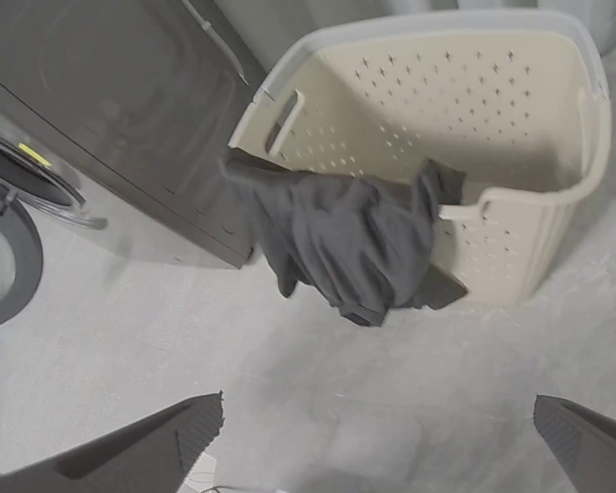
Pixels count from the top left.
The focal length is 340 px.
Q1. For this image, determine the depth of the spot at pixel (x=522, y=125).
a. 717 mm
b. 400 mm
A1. b

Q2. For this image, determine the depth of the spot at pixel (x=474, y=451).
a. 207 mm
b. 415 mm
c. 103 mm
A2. b

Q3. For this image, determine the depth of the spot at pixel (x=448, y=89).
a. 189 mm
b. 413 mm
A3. b

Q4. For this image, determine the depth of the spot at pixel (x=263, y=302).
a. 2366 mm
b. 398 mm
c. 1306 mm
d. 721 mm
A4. d

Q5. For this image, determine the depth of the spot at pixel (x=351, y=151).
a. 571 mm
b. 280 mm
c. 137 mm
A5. a

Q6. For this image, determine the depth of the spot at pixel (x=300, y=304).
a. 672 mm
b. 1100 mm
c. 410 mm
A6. a

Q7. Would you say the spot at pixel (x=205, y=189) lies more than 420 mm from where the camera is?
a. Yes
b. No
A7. a

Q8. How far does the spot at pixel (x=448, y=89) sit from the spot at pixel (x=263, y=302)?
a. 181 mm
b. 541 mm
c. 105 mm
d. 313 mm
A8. b

